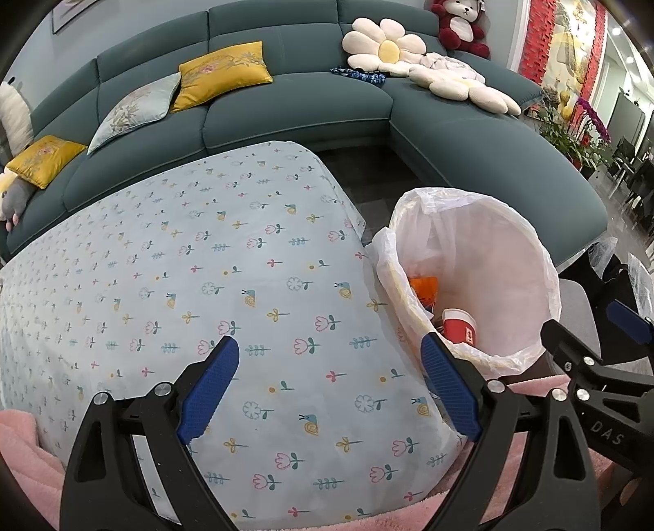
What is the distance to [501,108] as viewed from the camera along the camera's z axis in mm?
625

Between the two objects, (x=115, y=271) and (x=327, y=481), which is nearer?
(x=327, y=481)

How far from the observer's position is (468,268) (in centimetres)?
39.2

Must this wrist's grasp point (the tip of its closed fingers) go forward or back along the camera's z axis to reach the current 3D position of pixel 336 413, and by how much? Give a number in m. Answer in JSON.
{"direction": "forward", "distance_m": 0.056}

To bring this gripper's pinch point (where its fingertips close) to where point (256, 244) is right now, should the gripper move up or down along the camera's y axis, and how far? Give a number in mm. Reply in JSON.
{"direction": "up", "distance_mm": 60}

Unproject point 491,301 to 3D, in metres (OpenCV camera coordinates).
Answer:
(0.274, 0.061, 0.357)

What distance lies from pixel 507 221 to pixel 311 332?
0.316m

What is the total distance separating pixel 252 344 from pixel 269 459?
110mm

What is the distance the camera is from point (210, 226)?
0.311m

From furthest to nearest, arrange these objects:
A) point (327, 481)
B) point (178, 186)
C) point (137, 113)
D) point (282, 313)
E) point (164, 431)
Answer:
1. point (137, 113)
2. point (178, 186)
3. point (282, 313)
4. point (327, 481)
5. point (164, 431)

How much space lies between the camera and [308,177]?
366mm

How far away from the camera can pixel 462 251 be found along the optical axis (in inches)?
14.83

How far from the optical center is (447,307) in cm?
42.7

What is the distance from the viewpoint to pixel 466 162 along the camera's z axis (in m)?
0.548

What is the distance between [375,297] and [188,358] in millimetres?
200

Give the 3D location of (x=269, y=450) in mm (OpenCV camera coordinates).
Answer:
(-49, 156, 165)

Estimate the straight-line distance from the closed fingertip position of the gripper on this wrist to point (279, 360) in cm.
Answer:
10.7

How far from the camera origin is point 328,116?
2.510ft

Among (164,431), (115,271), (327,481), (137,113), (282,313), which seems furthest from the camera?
(137,113)

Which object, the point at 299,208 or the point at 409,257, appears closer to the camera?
the point at 299,208

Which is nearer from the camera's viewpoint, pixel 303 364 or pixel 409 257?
pixel 303 364

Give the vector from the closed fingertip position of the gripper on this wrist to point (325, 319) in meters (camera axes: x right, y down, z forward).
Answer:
(-0.003, 0.017, 0.107)

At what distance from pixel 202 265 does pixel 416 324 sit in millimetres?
242

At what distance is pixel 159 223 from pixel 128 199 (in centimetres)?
14.8

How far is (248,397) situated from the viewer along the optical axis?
19.3cm

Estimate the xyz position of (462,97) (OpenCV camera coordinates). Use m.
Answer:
(0.499, -0.624, 0.683)

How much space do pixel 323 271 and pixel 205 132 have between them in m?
0.741
